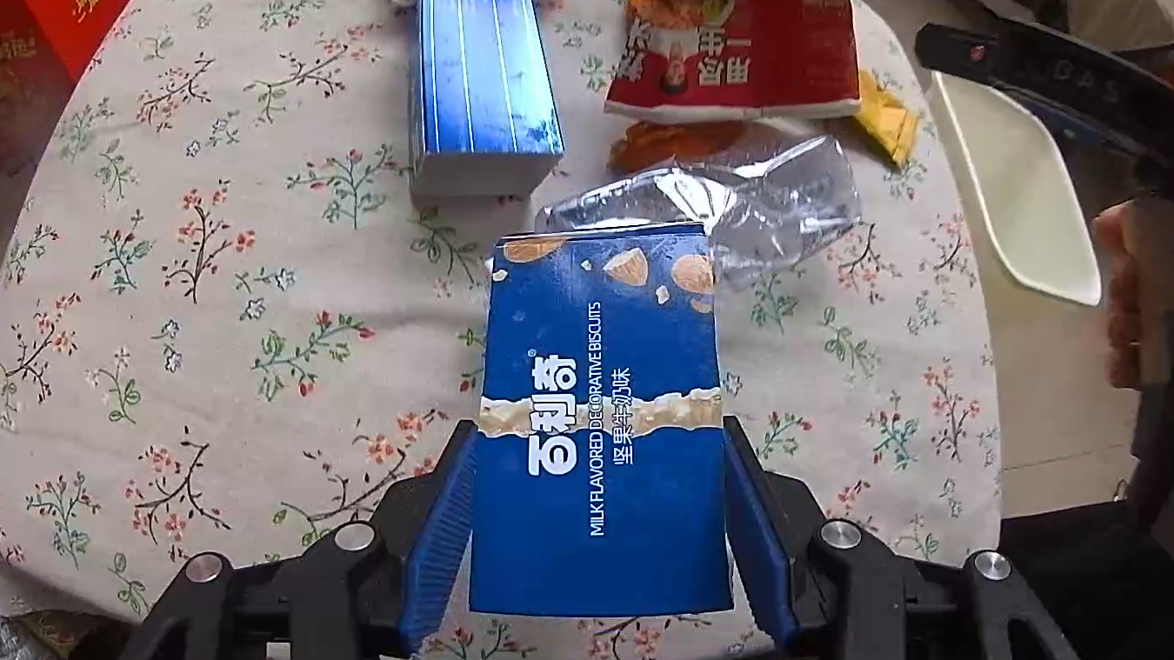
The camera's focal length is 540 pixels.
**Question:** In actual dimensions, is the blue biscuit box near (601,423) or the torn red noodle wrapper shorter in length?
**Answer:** The blue biscuit box.

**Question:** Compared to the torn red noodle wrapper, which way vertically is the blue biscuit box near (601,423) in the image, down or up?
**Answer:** Down.

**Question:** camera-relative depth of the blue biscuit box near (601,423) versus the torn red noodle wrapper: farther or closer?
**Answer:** Closer.

